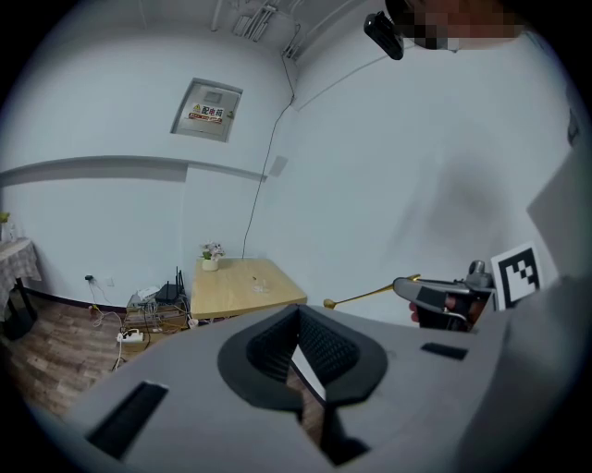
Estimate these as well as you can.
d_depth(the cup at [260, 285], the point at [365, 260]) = 0.276 metres
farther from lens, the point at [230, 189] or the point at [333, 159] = the point at [230, 189]
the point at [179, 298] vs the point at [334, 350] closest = the point at [334, 350]
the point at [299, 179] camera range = 0.965 metres
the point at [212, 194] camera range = 1.020 metres
